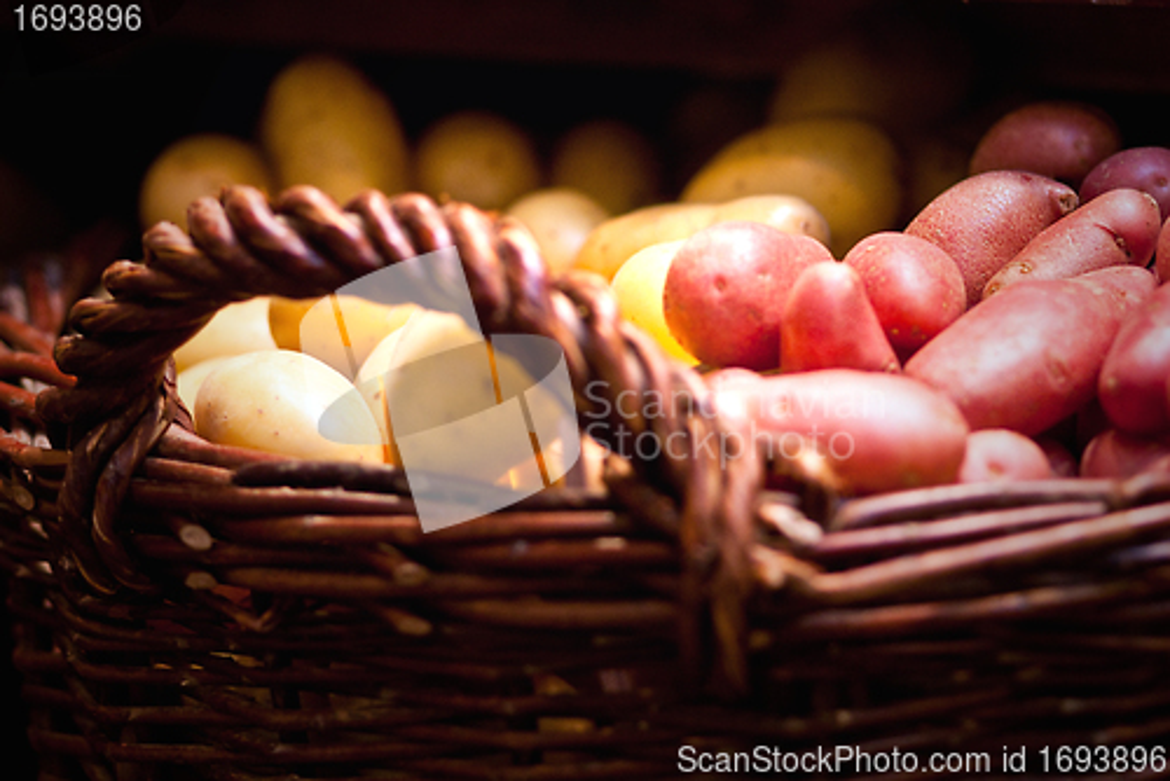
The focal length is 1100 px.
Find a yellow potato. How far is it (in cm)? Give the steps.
Position in the image: (813, 174)
Edge pixels: (696, 174), (902, 185)
Apparent span = √((902 - 696)² + (185 - 174)²) = 206 px
Actual span ≈ 10.7 cm
Distance from the camera = focal length × actual span / apparent span = 1100 × 10.7 / 206 = 57.1 cm
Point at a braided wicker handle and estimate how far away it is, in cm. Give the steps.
Position in the image: (326, 265)
Edge pixels: (80, 307), (754, 461)
Apparent span = √((754 - 80)² + (461 - 307)²) = 691 px
Actual span ≈ 18.7 cm
Distance from the camera = focal length × actual span / apparent span = 1100 × 18.7 / 691 = 29.8 cm
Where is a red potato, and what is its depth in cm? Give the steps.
Position in the image: (850, 424)
Edge pixels: (714, 394), (965, 450)
Apparent span = √((965 - 714)² + (450 - 394)²) = 257 px
Actual span ≈ 7.6 cm
Distance from the camera = focal length × actual span / apparent span = 1100 × 7.6 / 257 = 32.5 cm
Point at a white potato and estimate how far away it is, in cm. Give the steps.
Position in the image: (347, 330)
Edge pixels: (298, 342), (415, 307)
Apparent span = √((415 - 298)² + (342 - 307)²) = 122 px
Actual span ≈ 5.3 cm
Distance from the camera = focal length × actual span / apparent span = 1100 × 5.3 / 122 = 47.8 cm
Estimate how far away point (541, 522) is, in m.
0.293
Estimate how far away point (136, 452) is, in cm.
32.7
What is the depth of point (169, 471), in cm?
32.5
